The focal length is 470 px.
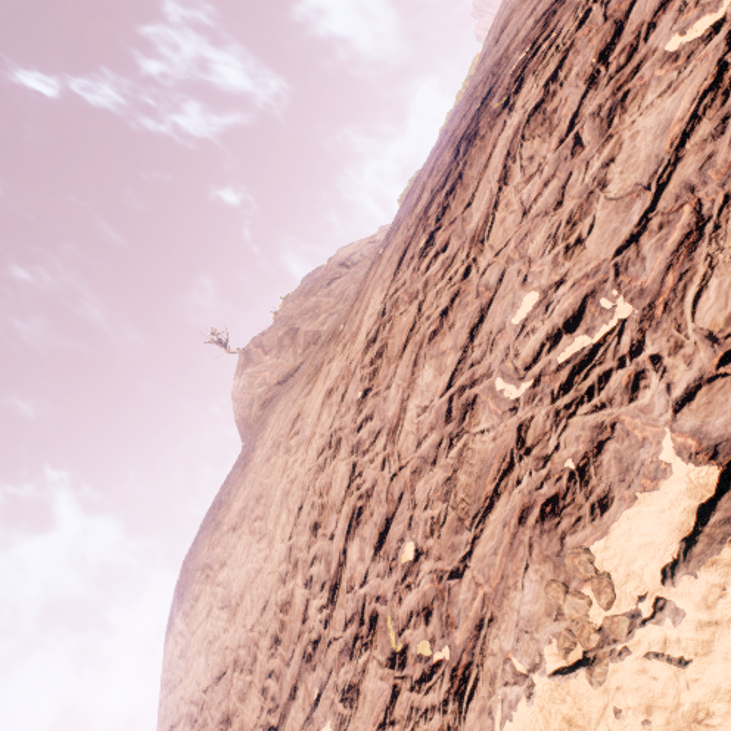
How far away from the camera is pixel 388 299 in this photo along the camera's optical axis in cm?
917

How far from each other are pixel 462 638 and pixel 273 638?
8304mm

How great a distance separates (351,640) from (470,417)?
374 cm

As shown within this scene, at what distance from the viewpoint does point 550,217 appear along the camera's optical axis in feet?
15.7

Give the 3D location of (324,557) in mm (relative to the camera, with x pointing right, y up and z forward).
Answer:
(-756, -3543, 8584)

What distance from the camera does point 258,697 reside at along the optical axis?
1019 cm

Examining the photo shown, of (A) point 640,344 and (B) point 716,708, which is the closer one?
(B) point 716,708

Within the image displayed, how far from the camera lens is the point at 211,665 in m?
13.2

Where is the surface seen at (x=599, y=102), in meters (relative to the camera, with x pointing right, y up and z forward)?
(2.22, 2.50, 4.62)

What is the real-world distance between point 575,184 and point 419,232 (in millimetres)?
4373

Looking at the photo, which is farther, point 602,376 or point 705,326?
point 602,376

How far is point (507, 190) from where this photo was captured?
5.91 metres

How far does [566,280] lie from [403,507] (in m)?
3.38

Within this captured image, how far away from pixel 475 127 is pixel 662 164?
5.29 metres

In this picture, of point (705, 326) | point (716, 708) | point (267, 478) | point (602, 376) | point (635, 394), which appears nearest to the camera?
point (716, 708)

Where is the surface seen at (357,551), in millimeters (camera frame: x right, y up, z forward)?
(-133, -2850, 7140)

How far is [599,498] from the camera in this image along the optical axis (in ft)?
9.12

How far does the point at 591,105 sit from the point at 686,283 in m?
2.96

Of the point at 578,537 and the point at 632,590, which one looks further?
the point at 578,537

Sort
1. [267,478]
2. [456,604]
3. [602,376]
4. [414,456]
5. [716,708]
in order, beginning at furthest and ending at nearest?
[267,478], [414,456], [456,604], [602,376], [716,708]

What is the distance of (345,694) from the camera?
19.6 ft

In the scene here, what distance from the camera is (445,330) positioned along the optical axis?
20.9 ft

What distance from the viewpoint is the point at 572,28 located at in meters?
5.68
